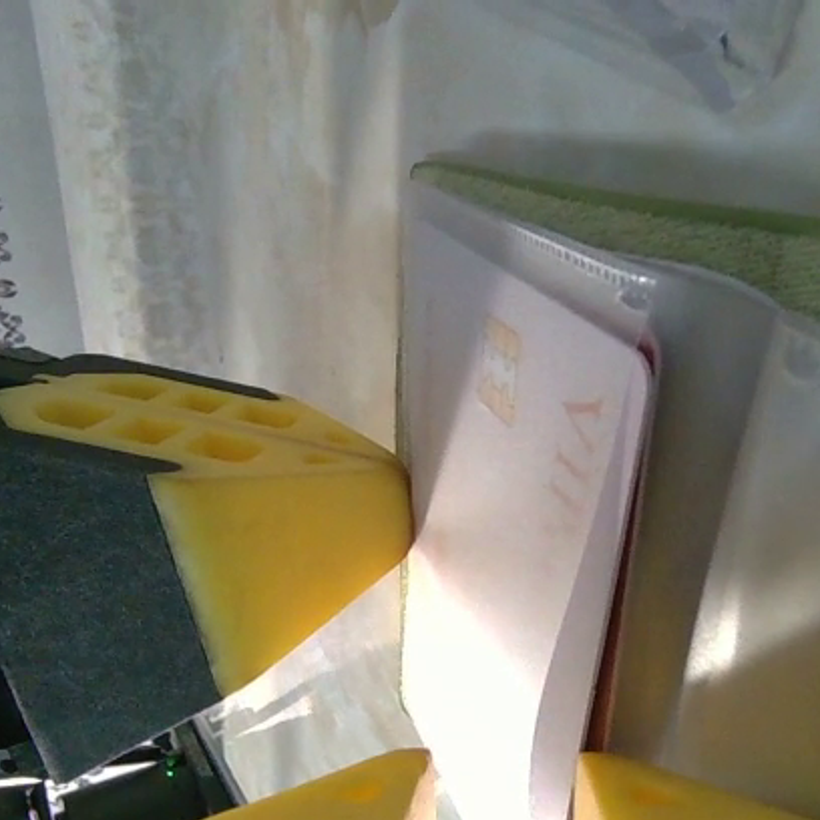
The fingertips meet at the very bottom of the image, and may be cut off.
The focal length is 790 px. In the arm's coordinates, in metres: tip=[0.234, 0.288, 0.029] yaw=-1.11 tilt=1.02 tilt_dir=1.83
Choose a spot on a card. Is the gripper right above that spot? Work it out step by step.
Card: at (507, 545)
Going straight down, the gripper lands at: (639, 737)
Offset right in the picture ≈ -0.024 m
Offset up in the picture ≈ 0.020 m
Picture right, in the arm's axes = (cos(yaw), sin(yaw)) = (cos(-1.11), sin(-1.11)) = (0.445, -0.896)
Picture up, in the arm's axes = (-sin(yaw), cos(yaw)) = (0.896, 0.445)
Move = offset right × picture right + offset up × picture up = -0.024 × (0.445, -0.896) + 0.020 × (0.896, 0.445) = (0.007, 0.030) m
New position = tip + move = (0.234, 0.288) + (0.007, 0.030) = (0.241, 0.318) m
Length of the move = √(0.007² + 0.030²) = 0.031 m
Lined up (within 0.02 m)? 0.031 ≥ 0.02, so no
